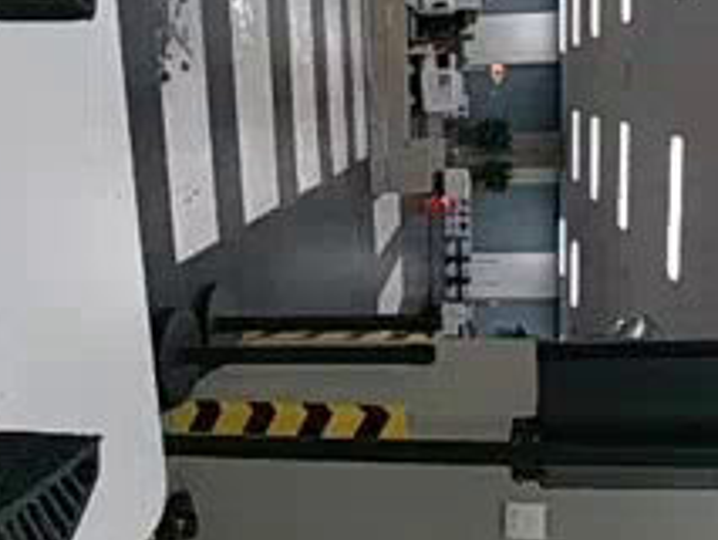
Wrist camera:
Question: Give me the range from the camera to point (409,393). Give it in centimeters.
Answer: 251.9 centimeters

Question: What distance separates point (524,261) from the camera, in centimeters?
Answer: 1408.1 centimeters

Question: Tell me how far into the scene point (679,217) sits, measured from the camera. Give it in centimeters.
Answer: 613.1 centimeters

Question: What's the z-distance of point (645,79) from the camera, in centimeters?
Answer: 725.5 centimeters

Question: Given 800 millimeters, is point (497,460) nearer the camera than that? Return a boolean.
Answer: False

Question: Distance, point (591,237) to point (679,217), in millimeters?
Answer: 4649 millimeters

